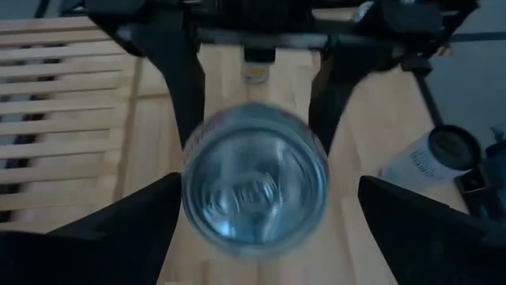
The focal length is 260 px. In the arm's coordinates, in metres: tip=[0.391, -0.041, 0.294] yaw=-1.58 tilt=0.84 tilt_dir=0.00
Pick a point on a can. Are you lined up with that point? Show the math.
Can: pixel (253, 182)
Going straight down, the gripper lands at: (278, 189)
Offset right in the picture ≈ -0.011 m
Offset up in the picture ≈ -0.002 m
Picture right, in the arm's axes = (cos(yaw), sin(yaw)) = (cos(-1.58), sin(-1.58)) = (-0.009, -1.000)
Picture up, in the arm's axes = (-sin(yaw), cos(yaw)) = (1.000, -0.009)
Move = offset right × picture right + offset up × picture up = -0.011 × (-0.009, -1.000) + (-0.002) × (1.000, -0.009) = (-0.002, 0.011) m
Target = tip + move = (0.391, -0.041) + (-0.002, 0.011) = (0.389, -0.030) m
Distance to move = √((-0.002)² + 0.011²) = 0.011 m
Lined up (within 0.02 m)? 0.011 < 0.02, so yes
